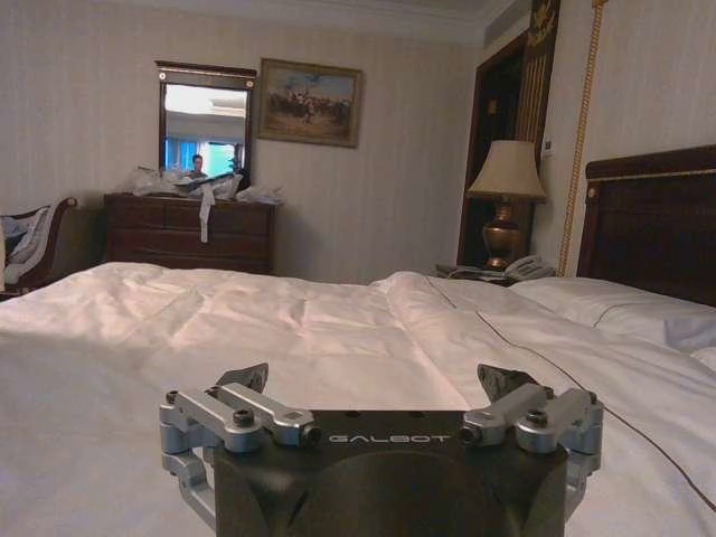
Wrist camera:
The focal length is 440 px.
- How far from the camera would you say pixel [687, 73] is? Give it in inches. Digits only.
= 63.5
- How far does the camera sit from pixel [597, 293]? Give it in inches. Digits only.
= 60.0
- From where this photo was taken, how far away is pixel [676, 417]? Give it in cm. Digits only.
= 57.4
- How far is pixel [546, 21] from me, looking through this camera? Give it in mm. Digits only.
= 2553
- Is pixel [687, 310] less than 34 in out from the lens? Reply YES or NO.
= NO
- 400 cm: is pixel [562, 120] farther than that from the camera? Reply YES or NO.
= NO
